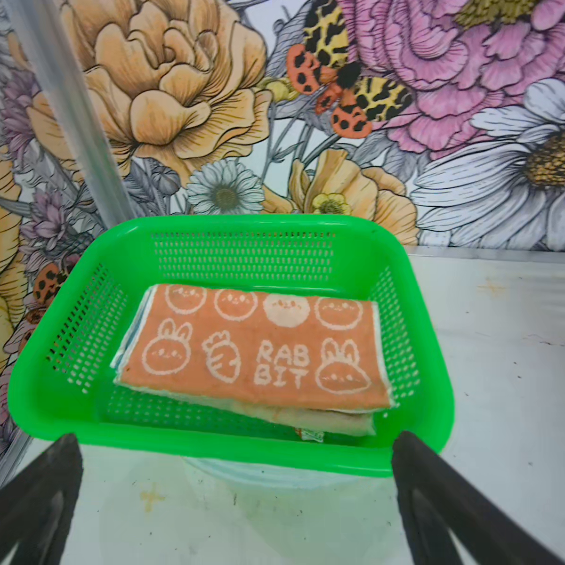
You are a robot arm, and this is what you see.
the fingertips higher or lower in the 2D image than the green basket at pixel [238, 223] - Lower.
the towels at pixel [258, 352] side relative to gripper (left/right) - Right.
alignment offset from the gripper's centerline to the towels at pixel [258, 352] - Right by 2.4 cm, down by 13.1 cm.
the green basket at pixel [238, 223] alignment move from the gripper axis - Right by 0.4 cm, down by 4.1 cm.
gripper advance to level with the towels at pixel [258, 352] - 20.0 cm.
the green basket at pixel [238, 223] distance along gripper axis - 32.4 cm.
